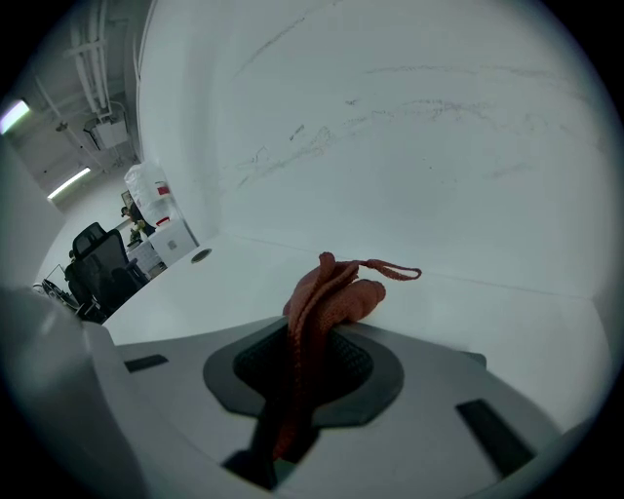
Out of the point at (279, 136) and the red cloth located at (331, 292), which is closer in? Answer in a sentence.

Between the point at (279, 136) and the red cloth located at (331, 292), the one that comes first in depth is the red cloth located at (331, 292).

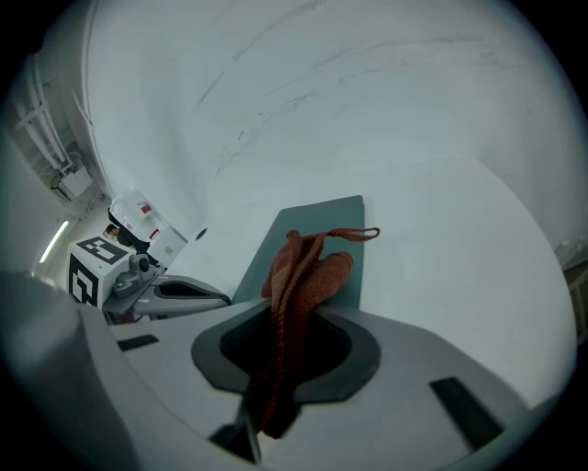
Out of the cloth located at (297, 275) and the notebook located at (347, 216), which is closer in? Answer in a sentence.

Between the cloth located at (297, 275) and the notebook located at (347, 216), the one that comes first in depth is the cloth.

